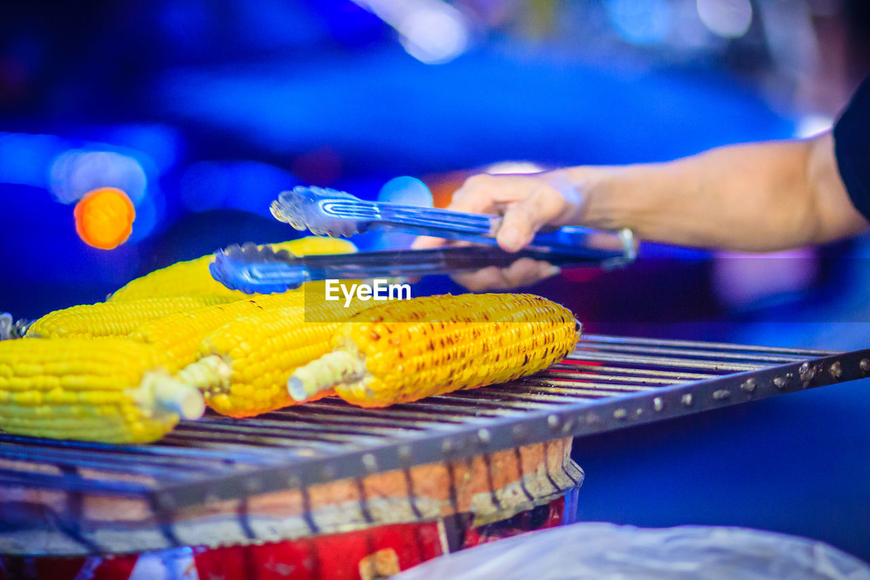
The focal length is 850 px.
Along the viewing direction, how far away is the yellow corn cob seen at 438,348?
A. 782 mm B. 519 mm
B
i need the depth for point 772,92
A. 721 mm B. 514 mm
A
Camera-to-point 857,71 range?
A. 717 mm B. 404 mm
A
